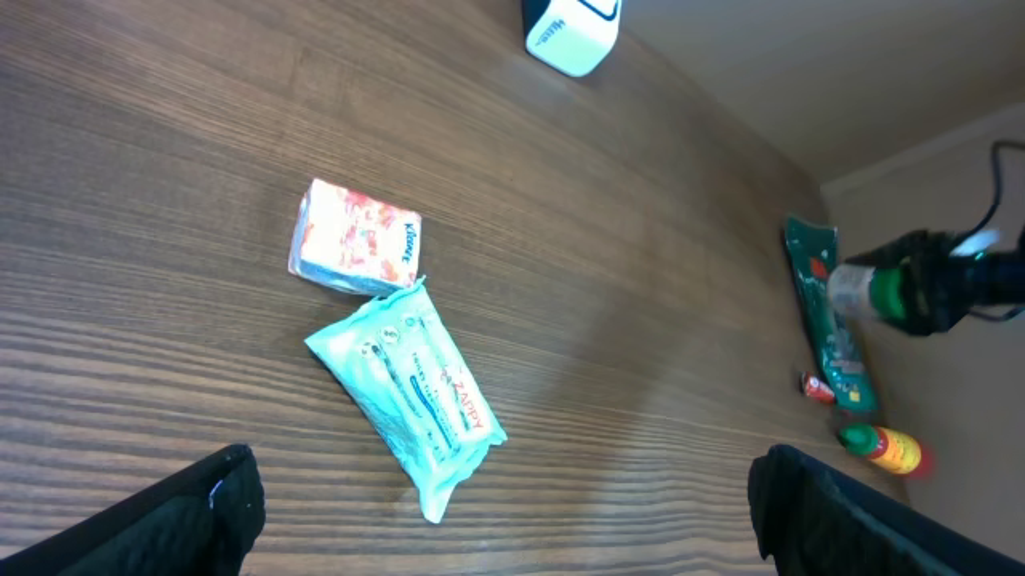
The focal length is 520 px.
The yellow bottle is approximately 5.0cm in width.
The yellow bottle appears at a camera distance of 65.5cm.
